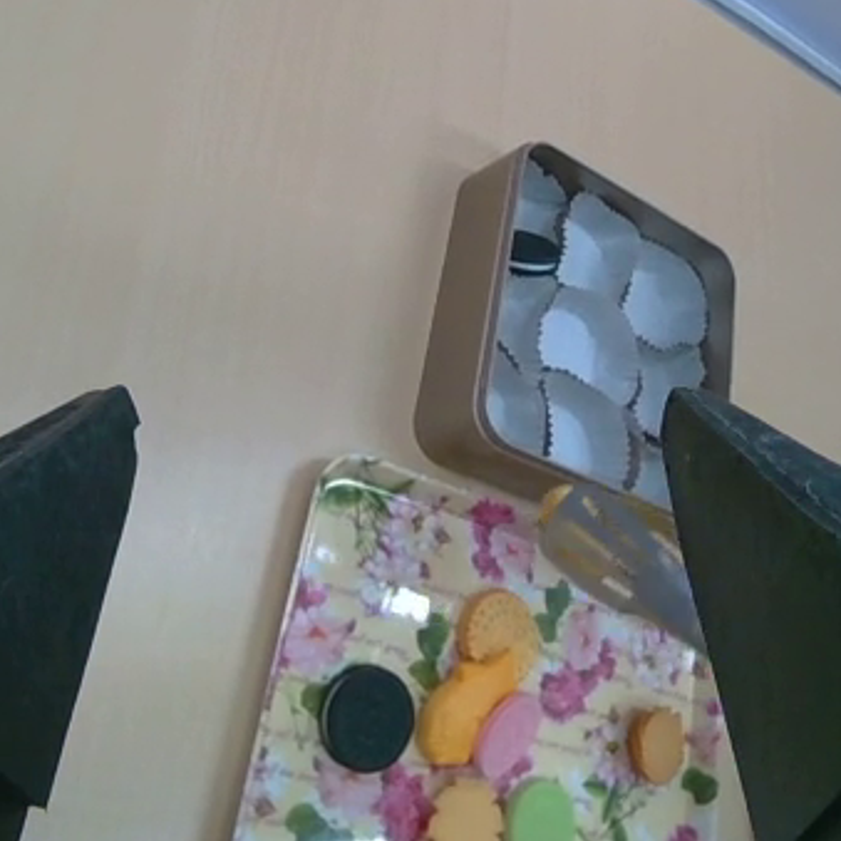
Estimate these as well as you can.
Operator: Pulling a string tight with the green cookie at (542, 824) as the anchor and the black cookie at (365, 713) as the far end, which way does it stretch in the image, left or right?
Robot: Left
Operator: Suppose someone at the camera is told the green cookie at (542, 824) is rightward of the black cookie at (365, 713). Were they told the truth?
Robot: Yes
